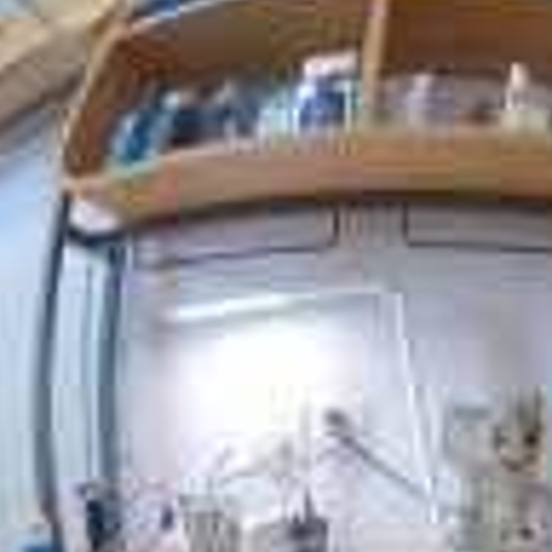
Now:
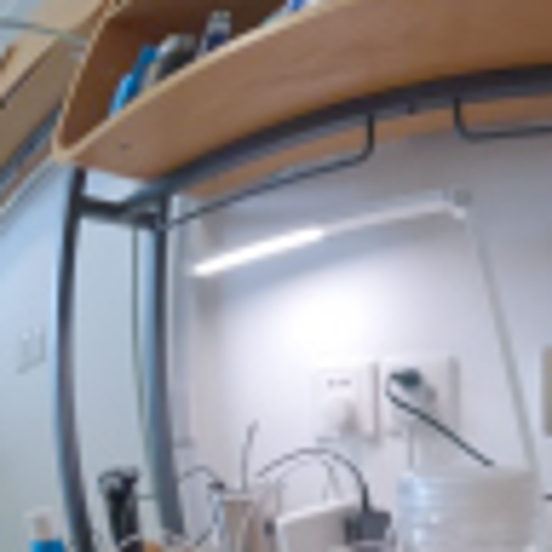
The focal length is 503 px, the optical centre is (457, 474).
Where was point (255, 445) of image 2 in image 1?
[198, 464]
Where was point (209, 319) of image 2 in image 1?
[158, 350]
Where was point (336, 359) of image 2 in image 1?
[275, 397]
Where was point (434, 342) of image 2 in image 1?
[356, 389]
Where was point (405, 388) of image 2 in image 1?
[332, 423]
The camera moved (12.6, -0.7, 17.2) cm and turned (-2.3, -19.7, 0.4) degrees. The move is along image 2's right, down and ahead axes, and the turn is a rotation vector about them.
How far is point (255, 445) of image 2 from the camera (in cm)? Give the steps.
Same point in image 1: (198, 464)
Lens distortion: too large to triangulate
Depth by eye ≈ 62.6 cm
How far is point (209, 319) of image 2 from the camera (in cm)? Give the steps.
Same point in image 1: (158, 350)
Lens distortion: too large to triangulate
Depth by eye ≈ 61.7 cm
